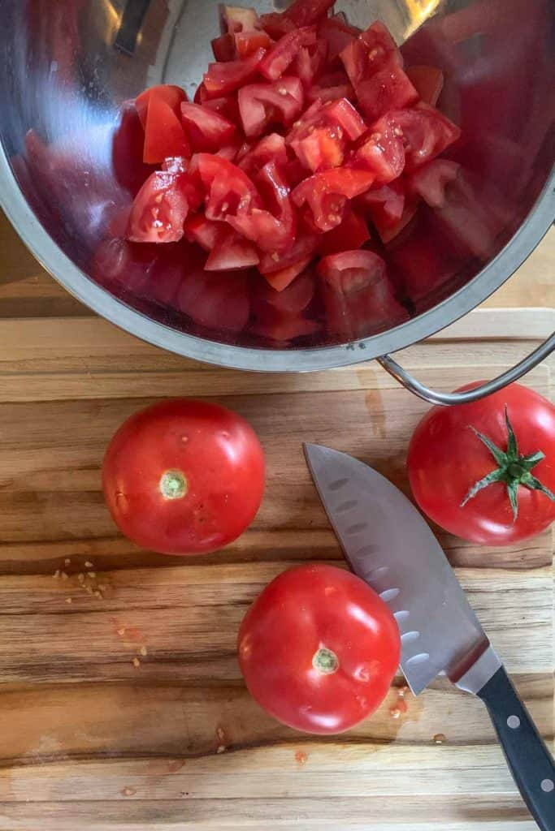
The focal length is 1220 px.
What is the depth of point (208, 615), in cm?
60.1
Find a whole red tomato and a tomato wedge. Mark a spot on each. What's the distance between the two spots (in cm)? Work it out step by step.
Whole red tomato: at (318, 649), depth ≈ 55.4 cm
Tomato wedge: at (271, 217), depth ≈ 54.7 cm
Gap across the image ≈ 19.7 cm
Depth gap = 55.4 − 54.7 = 0.7 cm
Total distance = √(gap across the image² + depth gap²) = √(19.7² + 0.7²) = 19.7 cm
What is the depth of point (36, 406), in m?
0.606
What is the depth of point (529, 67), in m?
0.548
